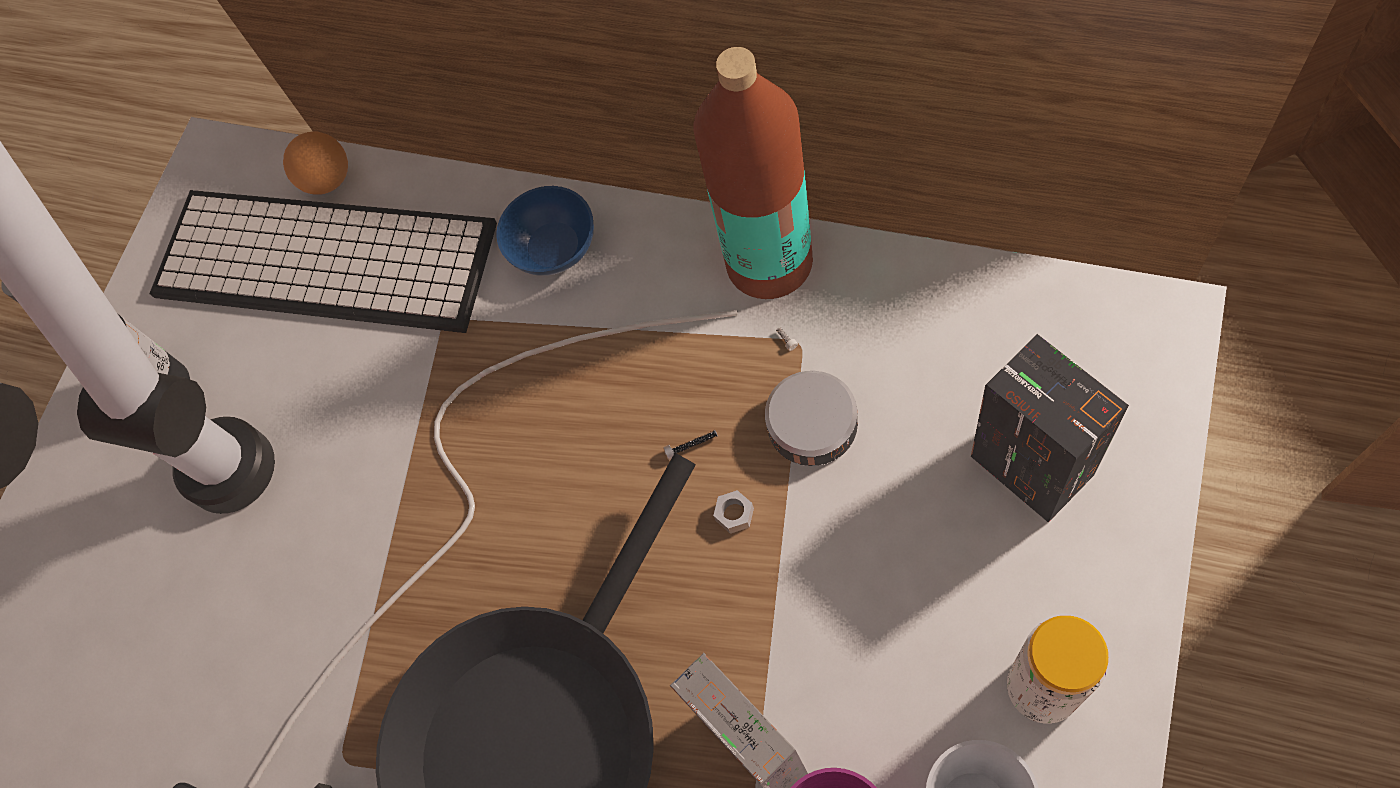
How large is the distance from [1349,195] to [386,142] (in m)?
1.537

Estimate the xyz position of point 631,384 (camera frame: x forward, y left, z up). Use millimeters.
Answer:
(1178, 67, 9)

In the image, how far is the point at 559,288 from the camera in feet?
4.042

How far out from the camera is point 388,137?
5.269 ft

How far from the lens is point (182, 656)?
113.1 cm

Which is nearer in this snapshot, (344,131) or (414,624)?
(414,624)

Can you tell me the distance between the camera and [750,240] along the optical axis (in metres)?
1.091

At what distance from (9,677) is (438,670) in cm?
43.5

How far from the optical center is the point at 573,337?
1201 mm

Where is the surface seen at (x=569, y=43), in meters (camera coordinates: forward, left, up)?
(1.301, 0.141, 0.379)

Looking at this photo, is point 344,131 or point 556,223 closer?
point 556,223

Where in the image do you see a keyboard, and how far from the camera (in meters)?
(326, 260), 1.263 meters

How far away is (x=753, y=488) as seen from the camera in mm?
1119

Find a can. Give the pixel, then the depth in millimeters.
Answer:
(811, 418), 1101 millimeters

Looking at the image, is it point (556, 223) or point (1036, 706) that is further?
point (556, 223)

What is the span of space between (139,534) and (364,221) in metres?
0.388

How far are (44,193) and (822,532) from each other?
1.972 metres

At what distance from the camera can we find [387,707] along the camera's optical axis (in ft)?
3.408

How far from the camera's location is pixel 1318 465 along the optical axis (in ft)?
5.994
